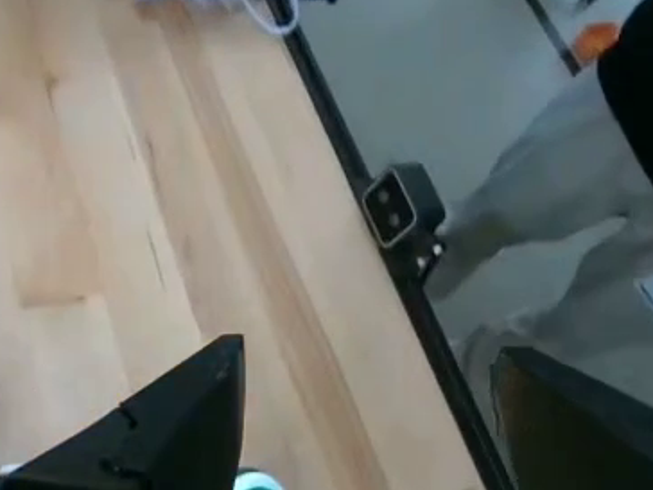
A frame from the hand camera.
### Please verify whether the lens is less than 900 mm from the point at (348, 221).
yes

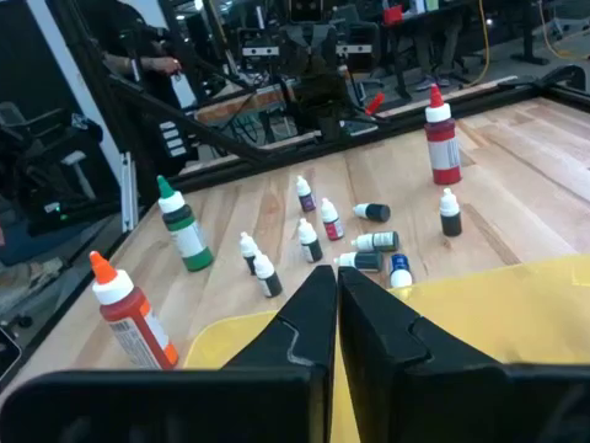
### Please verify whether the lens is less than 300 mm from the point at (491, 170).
no

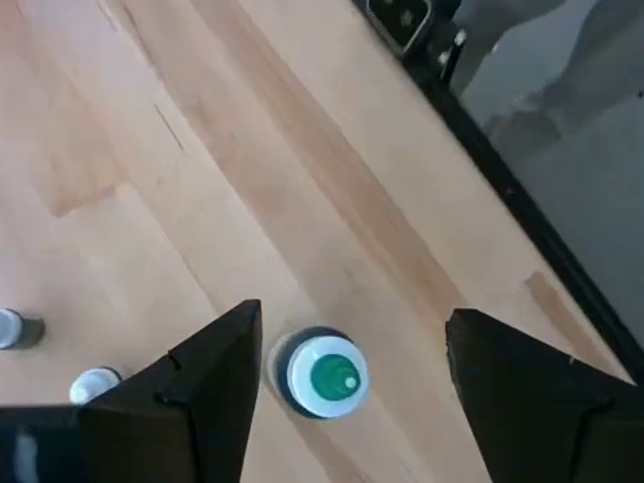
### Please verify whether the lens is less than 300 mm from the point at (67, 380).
yes

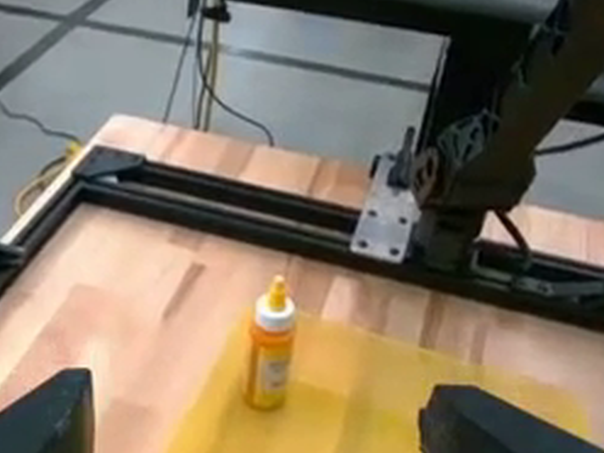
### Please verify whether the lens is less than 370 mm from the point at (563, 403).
no

